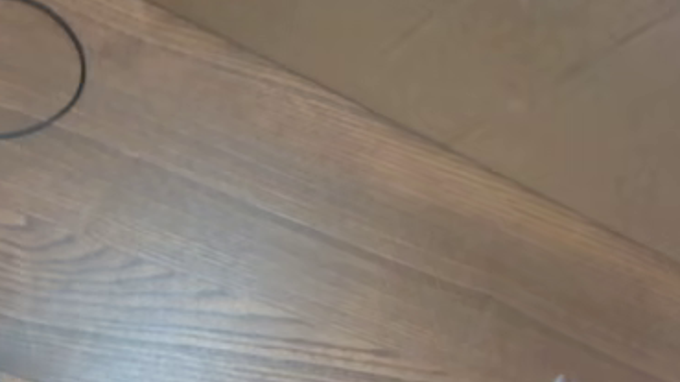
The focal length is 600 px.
The surface at <487, 257> from the surface at <675, 115>, distance? Give it in inches. Answer: 9.2 in
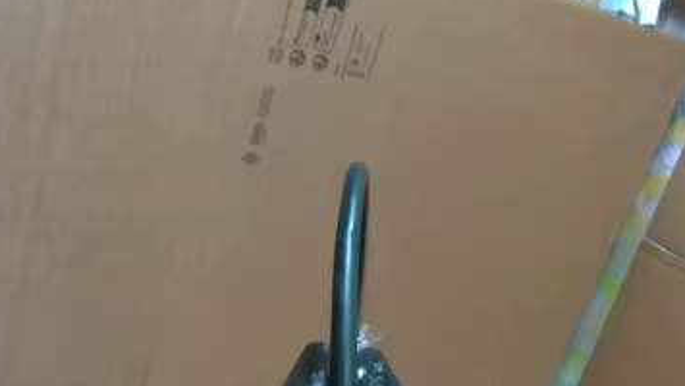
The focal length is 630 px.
The surface at <180, 319> from the surface at <220, 383>, distance? Give it in inches. Answer: 4.1 in
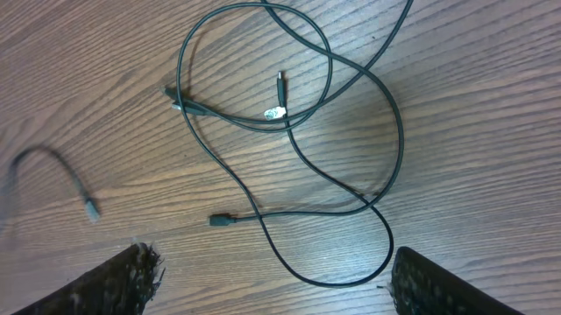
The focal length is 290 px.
The surface at <378, 208> from the surface at <447, 12>, distance? Give it in inches. Answer: 7.1 in
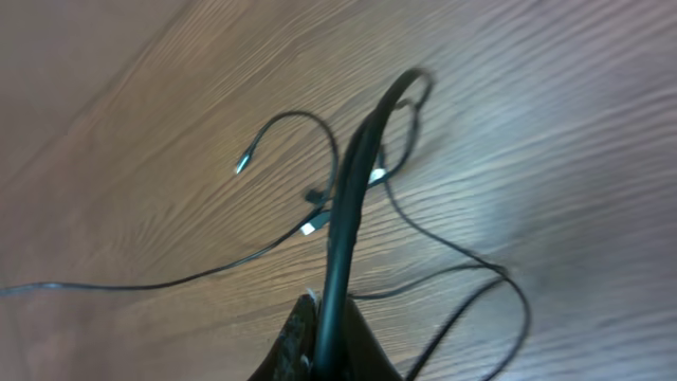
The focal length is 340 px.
The surface at <653, 342> from the surface at <220, 143>, distance? Give it in inches. Answer: 19.8 in
